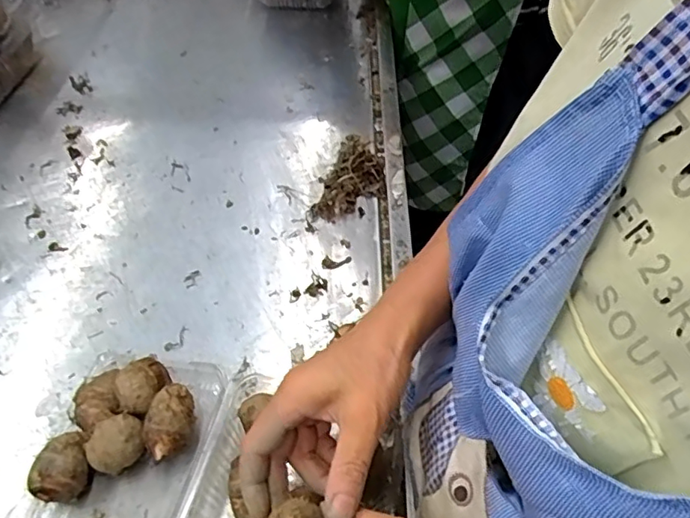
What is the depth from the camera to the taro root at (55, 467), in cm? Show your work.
Edge pixels: (66, 432), (66, 503)
Real span across the view: about 5.1 cm
Span in the image = 503 - 432 = 71 px
Focal length: about 550 px
Depth = focal length * real span / span in the image = 550 * 5.1 / 71 = 39.5 cm
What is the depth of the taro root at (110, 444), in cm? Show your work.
Edge pixels: (114, 415), (114, 475)
Real span across the view: about 4.4 cm
Span in the image = 475 - 415 = 60 px
Depth = focal length * real span / span in the image = 550 * 4.4 / 60 = 40.3 cm
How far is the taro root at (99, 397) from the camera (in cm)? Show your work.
Edge pixels: (117, 368), (87, 433)
Real span across the view: about 5.5 cm
Span in the image = sqrt((117 - 87)^2 + (433 - 368)^2) = 72 px
Depth = focal length * real span / span in the image = 550 * 5.5 / 72 = 42.0 cm
